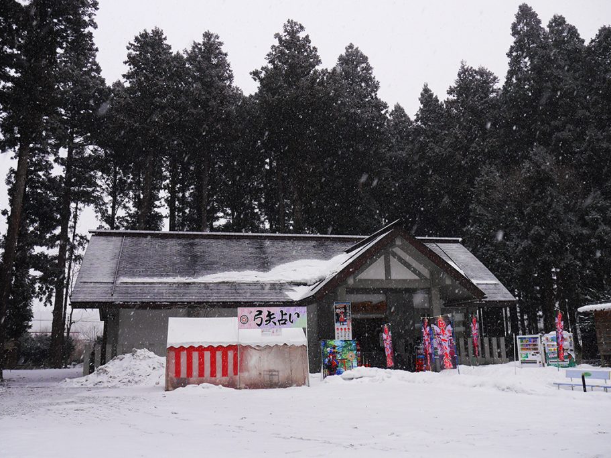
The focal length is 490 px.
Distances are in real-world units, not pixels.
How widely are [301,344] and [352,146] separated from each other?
23543mm

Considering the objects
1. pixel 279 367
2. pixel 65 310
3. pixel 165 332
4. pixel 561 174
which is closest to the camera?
pixel 279 367

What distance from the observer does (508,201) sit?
28150mm

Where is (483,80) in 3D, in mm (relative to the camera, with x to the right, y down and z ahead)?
(13557, -11367, 37819)

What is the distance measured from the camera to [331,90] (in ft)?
103

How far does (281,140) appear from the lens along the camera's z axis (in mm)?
31568

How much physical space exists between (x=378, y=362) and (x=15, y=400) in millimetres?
12280

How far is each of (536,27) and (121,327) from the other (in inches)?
1337

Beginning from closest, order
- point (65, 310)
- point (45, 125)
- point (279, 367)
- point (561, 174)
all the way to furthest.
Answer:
point (279, 367), point (45, 125), point (561, 174), point (65, 310)

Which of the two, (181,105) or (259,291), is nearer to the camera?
(259,291)

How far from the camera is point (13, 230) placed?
19250mm

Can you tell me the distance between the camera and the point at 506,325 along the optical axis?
101 feet

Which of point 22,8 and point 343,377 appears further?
point 22,8

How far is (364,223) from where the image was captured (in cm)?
3362

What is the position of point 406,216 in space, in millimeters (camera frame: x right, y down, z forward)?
(7285, -895, 35751)

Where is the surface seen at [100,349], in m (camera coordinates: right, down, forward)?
(-6.95, 4.11, 16.58)

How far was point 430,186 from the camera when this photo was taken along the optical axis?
1342 inches

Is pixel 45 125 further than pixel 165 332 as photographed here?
Yes

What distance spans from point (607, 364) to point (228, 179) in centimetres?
2399

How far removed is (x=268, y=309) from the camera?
1227cm

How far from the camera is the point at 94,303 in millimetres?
15072

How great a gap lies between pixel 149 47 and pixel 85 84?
4690 millimetres

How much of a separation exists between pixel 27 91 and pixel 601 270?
28.0 meters
